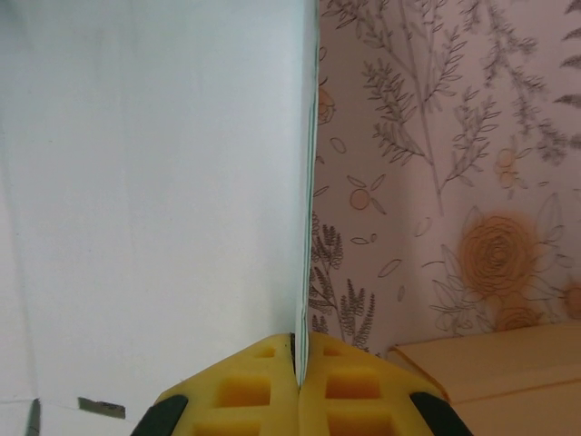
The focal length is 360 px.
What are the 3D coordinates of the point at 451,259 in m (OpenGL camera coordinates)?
(0.076, -0.020, -0.169)

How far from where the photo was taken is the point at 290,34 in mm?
124

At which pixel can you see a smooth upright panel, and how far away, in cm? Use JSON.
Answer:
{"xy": [155, 182], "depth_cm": 12.5}

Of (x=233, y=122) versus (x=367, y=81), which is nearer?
(x=233, y=122)

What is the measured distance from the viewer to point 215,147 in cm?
12.4

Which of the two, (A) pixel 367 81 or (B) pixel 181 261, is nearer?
(B) pixel 181 261

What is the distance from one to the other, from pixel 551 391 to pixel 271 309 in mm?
113

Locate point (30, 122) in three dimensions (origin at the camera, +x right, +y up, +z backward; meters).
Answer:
(-0.093, 0.034, -0.124)

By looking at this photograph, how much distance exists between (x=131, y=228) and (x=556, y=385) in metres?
0.17

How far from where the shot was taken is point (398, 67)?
0.16 meters

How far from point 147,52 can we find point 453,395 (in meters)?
0.17

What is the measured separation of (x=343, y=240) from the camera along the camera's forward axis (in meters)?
0.16

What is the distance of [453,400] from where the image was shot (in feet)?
0.42

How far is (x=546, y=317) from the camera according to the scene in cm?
18.2

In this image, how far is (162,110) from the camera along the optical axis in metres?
0.12

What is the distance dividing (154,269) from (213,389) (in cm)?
7.1

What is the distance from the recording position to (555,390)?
0.14m
